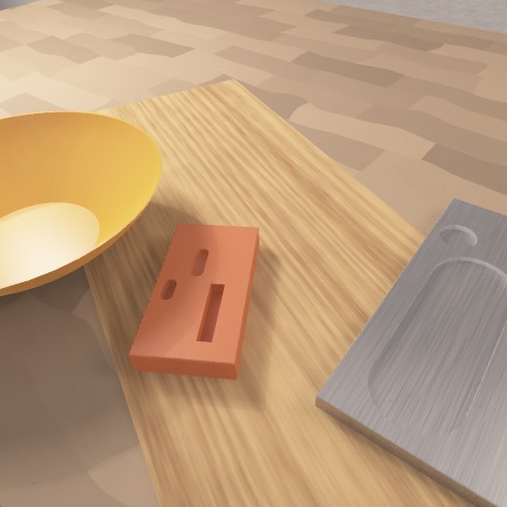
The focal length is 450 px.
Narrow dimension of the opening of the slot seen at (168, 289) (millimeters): 8 millimeters
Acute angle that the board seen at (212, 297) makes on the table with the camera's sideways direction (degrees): 83°
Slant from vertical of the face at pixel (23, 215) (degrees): 90°
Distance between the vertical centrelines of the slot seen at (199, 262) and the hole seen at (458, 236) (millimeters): 180 millimeters
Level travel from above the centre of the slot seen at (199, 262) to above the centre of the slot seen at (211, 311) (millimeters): 43 millimeters
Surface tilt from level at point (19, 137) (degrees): 47°
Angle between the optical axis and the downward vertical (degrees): 47°
